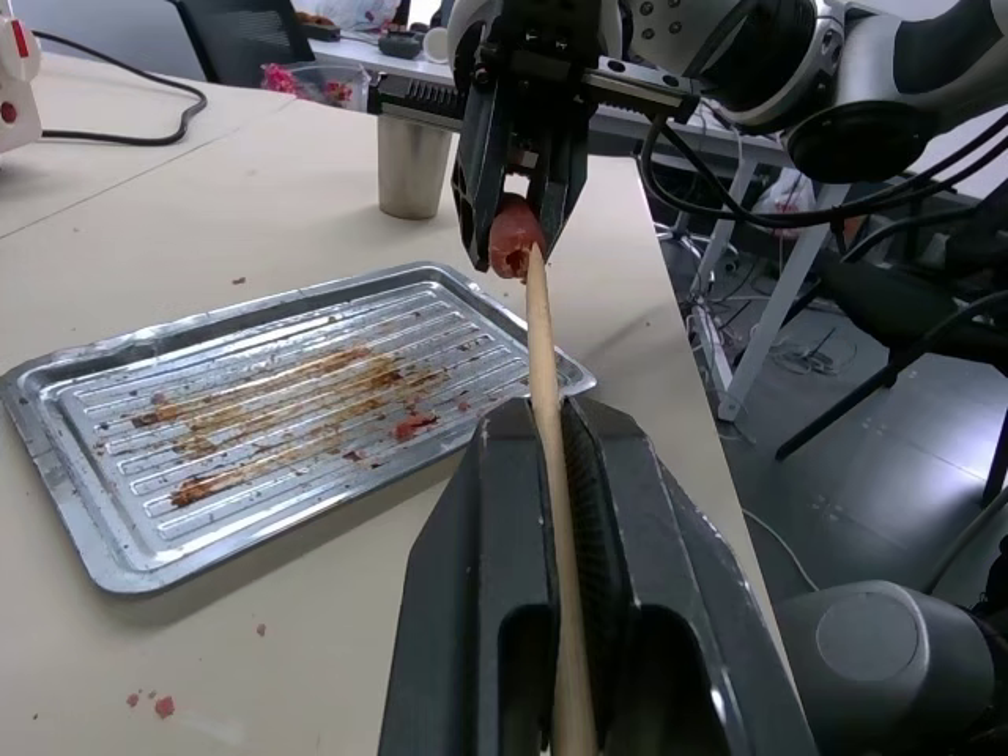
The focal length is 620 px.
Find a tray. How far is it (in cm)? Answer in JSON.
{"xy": [189, 457], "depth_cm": 23.9}
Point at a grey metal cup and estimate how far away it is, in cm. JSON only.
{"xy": [416, 167], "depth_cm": 46.0}
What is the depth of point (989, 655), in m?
0.33
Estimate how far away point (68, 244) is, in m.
0.38
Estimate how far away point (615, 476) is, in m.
0.07
